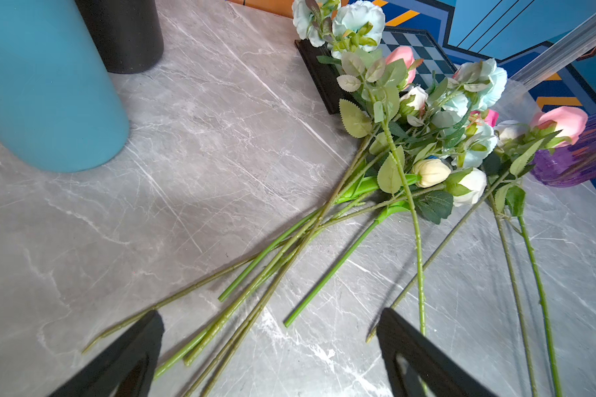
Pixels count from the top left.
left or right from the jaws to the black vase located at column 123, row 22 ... Left.
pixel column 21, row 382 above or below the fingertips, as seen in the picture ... Below.
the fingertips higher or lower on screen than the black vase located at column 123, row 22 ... Lower.
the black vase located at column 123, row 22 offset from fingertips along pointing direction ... 222 mm.
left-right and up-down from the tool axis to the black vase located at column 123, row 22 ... Left: 156 mm, up: 134 mm.
